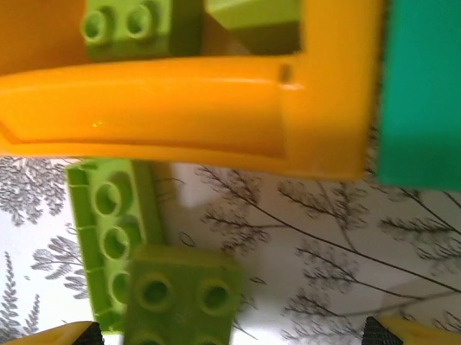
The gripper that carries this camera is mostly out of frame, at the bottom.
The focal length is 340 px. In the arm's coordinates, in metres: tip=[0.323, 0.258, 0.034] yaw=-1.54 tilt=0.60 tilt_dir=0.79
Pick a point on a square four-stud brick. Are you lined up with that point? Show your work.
Square four-stud brick: pixel (178, 306)
Spot straight below the gripper: (234, 333)
Gap right in the picture ≈ -0.014 m
Gap up in the picture ≈ 0.008 m
Picture right, in the arm's axes = (cos(yaw), sin(yaw)) = (cos(-1.54), sin(-1.54)) = (0.031, -1.000)
Picture up, in the arm's axes = (-sin(yaw), cos(yaw)) = (1.000, 0.031)
Move = gap right · picture right + gap up · picture up = -0.014 · (0.031, -1.000) + 0.008 · (1.000, 0.031) = (0.008, 0.014) m
Target = tip + move = (0.323, 0.258) + (0.008, 0.014) = (0.331, 0.272) m
Length of the move = √(0.008² + 0.014²) = 0.016 m
Lined up (within 0.02 m)? 0.016 < 0.02, so yes
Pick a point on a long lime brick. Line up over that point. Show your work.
Long lime brick: pixel (111, 241)
Spot straight below the gripper: (234, 333)
Gap right in the picture ≈ -0.052 m
Gap up in the picture ≈ 0.024 m
Picture right, in the arm's axes = (cos(yaw), sin(yaw)) = (cos(-1.54), sin(-1.54)) = (0.031, -1.000)
Picture up, in the arm's axes = (-sin(yaw), cos(yaw)) = (1.000, 0.031)
Move = gap right · picture right + gap up · picture up = -0.052 · (0.031, -1.000) + 0.024 · (1.000, 0.031) = (0.022, 0.053) m
Target = tip + move = (0.323, 0.258) + (0.022, 0.053) = (0.345, 0.311) m
Length of the move = √(0.022² + 0.053²) = 0.057 m
Already lined up (within 0.02 m)? 0.057 ≥ 0.02, so no
